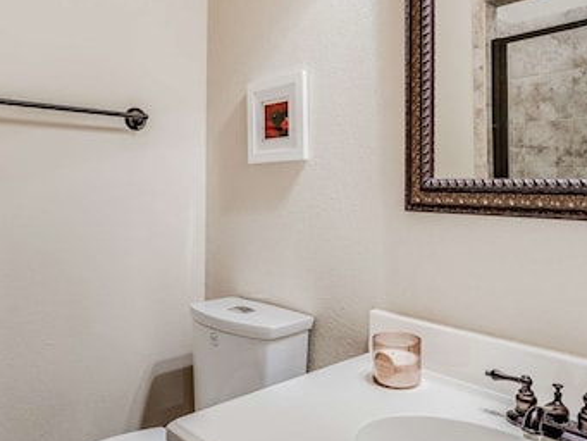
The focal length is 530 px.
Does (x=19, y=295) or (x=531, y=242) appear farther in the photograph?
(x=19, y=295)

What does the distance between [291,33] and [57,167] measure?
2.41 ft

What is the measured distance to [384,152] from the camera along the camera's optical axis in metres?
1.17

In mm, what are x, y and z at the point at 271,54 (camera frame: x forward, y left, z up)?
(1459, 62, 468)

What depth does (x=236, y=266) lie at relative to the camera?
1.61 metres

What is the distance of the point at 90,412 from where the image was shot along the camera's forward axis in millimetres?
1540

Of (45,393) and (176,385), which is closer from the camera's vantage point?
(45,393)

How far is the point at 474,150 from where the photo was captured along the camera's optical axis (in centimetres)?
99

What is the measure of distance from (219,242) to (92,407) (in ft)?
1.95

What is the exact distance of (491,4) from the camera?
0.96 meters

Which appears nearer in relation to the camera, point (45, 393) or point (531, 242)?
point (531, 242)

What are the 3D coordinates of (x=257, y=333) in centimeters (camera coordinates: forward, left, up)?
(127, 8, -27)

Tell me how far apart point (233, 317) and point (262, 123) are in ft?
1.78

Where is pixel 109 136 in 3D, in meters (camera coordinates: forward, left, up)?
(1.53, 0.53, 0.24)

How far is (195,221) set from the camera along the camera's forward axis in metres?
1.72

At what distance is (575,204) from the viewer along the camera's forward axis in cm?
85

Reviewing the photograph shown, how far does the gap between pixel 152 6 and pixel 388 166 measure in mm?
939

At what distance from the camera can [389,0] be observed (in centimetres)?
114

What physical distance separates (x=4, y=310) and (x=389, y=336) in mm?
984

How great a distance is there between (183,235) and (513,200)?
107 centimetres

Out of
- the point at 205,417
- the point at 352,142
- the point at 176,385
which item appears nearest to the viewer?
the point at 205,417

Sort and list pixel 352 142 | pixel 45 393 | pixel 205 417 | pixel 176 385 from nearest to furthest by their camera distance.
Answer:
pixel 205 417, pixel 352 142, pixel 45 393, pixel 176 385

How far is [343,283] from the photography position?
127 cm
